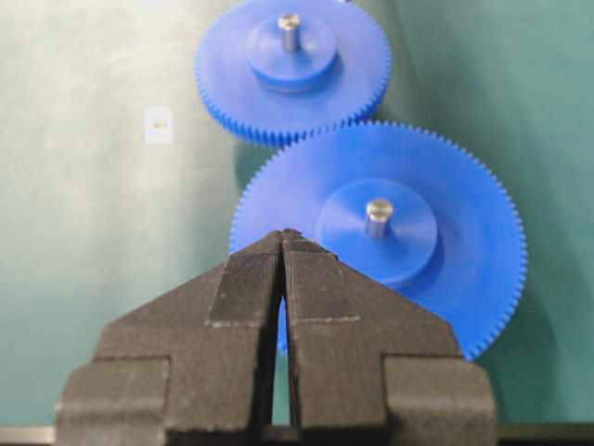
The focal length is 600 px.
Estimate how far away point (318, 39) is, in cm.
36.9
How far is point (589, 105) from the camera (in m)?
0.416
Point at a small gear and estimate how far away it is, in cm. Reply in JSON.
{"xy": [290, 70], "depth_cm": 35.9}
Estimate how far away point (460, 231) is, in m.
0.314
